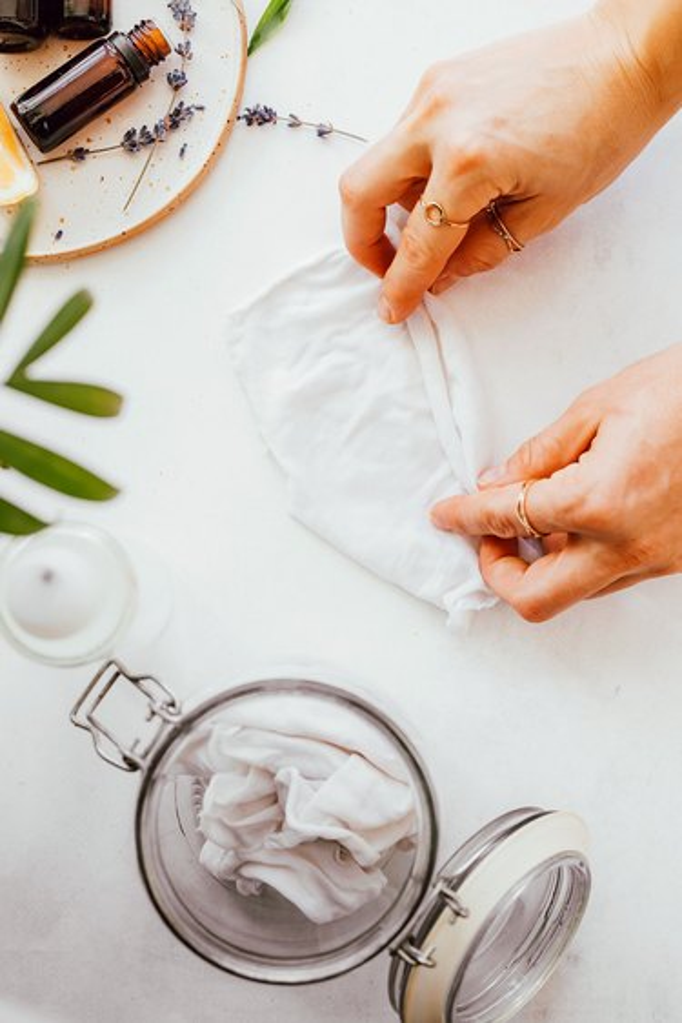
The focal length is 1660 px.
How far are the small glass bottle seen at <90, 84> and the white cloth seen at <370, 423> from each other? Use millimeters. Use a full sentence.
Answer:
From the small glass bottle seen at <90, 84> to the white cloth seen at <370, 423> it is 185 millimeters.
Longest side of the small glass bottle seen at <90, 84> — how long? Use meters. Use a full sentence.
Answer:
Taking its longest dimension, the small glass bottle seen at <90, 84> measures about 0.071 meters.
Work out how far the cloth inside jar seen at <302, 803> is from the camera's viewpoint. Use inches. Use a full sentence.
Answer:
Looking through the camera, the cloth inside jar seen at <302, 803> is about 25.5 inches away.
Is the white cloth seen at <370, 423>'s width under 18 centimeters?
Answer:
Yes.
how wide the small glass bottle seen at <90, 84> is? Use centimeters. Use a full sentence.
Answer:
In reality, the small glass bottle seen at <90, 84> is 2.6 centimeters wide.
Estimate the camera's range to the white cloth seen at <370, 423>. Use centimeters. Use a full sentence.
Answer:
The range from the camera to the white cloth seen at <370, 423> is 71.4 centimeters.
